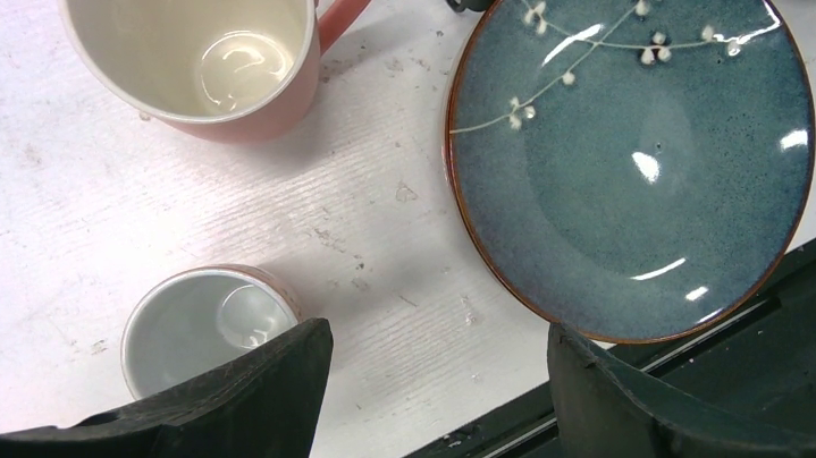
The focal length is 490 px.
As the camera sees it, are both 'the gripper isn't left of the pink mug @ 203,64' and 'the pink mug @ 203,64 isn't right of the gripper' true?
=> yes
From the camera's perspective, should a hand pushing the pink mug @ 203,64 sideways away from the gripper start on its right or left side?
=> right
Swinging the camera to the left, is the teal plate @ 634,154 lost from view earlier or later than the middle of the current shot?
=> earlier
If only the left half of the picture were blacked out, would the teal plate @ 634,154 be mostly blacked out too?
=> no
